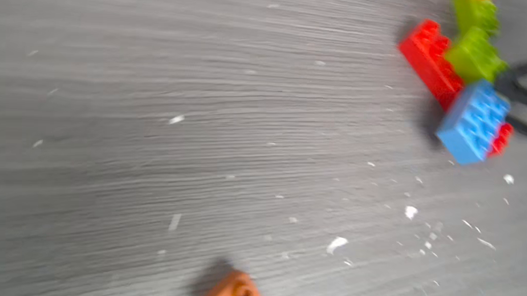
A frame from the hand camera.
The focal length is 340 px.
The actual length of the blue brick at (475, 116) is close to 0.067m.
